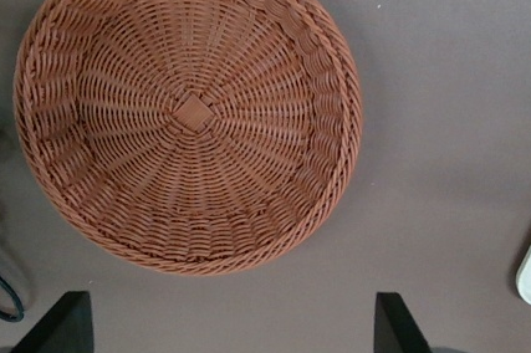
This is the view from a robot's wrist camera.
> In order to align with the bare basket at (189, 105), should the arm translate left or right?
Left.
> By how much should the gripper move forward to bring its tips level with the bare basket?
11.5 in.
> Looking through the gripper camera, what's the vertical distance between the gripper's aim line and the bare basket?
1.7 in up.
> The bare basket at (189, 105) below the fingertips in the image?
No.
